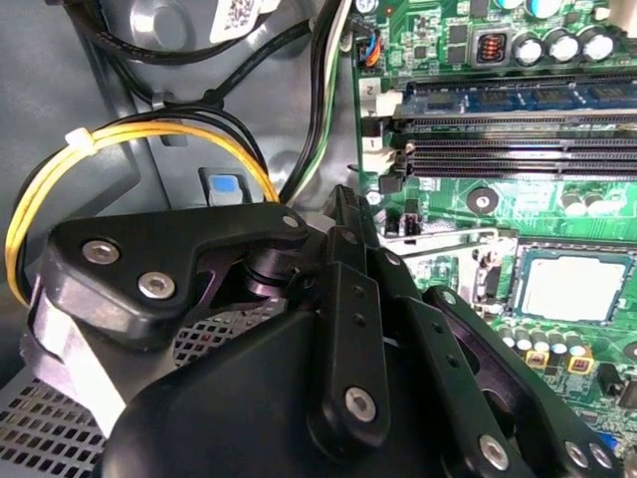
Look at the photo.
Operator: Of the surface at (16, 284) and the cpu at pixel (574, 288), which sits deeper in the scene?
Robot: cpu at pixel (574, 288)
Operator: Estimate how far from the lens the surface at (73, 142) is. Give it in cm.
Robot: 10.1
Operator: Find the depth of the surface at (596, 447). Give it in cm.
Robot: 8.1
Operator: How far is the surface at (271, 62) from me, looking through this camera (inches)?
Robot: 6.3
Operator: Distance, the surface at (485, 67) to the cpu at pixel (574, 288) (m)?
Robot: 0.099
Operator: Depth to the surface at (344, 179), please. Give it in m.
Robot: 0.179
